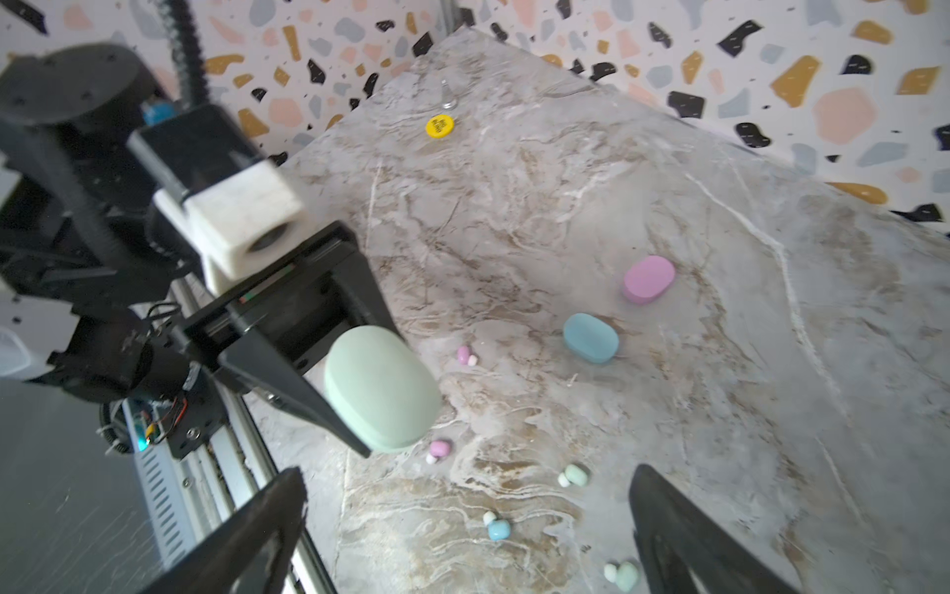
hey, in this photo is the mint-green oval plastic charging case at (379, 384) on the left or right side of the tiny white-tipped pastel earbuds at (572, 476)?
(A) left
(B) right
A
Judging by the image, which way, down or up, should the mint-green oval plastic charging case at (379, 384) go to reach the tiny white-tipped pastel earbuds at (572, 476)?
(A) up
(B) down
B
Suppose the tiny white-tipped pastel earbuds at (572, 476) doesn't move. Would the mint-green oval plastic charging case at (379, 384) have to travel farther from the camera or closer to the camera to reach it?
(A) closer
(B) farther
B
